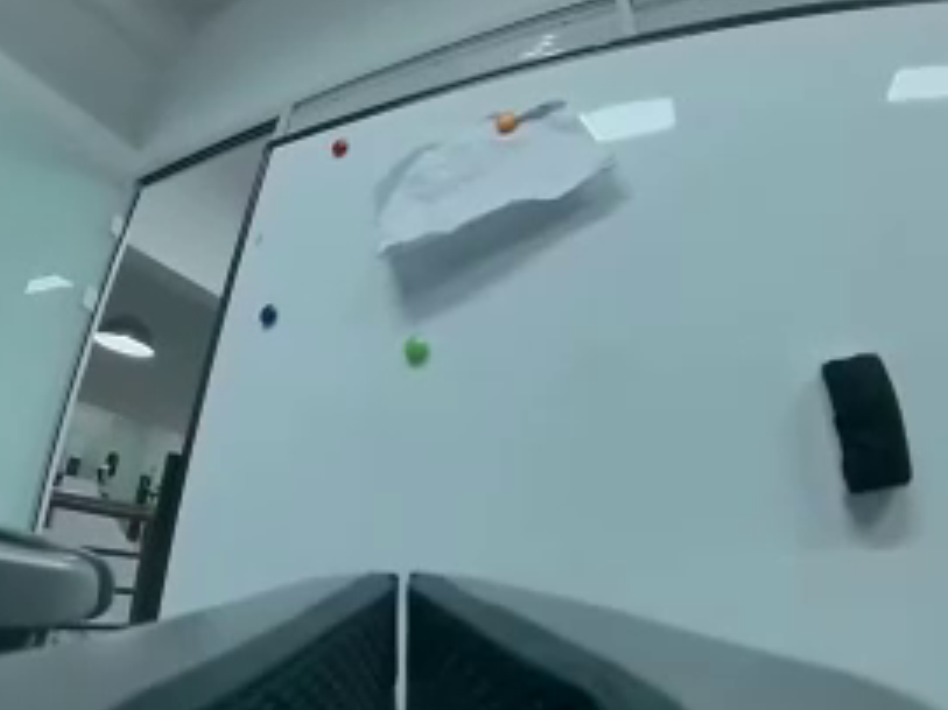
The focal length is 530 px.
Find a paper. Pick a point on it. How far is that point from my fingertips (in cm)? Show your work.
Where the fingertips would meet: at (366, 568), depth ~ 10.7 cm
Paper: at (484, 173), depth ~ 63.6 cm
Ahead = object depth - fingertip depth = 63.6 - 10.7 = 52.9 cm
Right of the fingertips ~ 11.2 cm
Down from the fingertips ~ -23.4 cm
Total distance = sqrt(ahead**2 + right**2 + down**2) = sqrt(52.9**2 + 11.2**2 + (-23.4)**2) = 58.9 cm
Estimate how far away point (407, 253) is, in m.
0.66
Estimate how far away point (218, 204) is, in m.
2.12
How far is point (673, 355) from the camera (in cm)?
46.2
